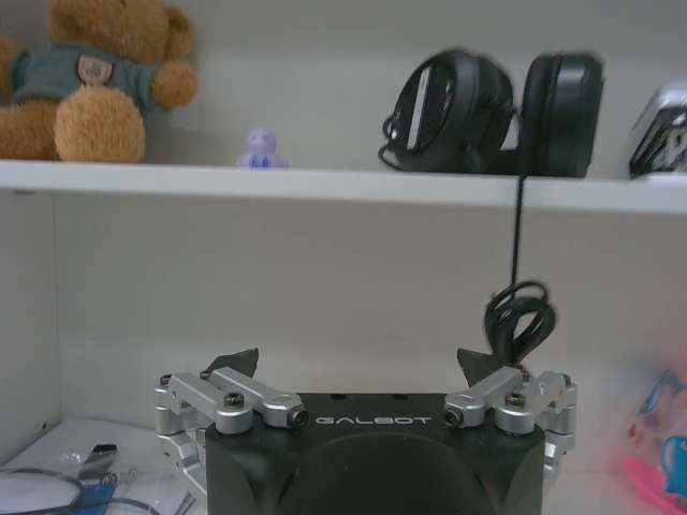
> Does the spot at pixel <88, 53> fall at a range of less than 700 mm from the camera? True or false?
true
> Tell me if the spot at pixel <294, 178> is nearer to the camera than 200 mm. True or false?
false
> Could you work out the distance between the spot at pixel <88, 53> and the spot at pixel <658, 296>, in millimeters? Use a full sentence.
Taking depth into account, the spot at pixel <88, 53> and the spot at pixel <658, 296> are 678 mm apart.
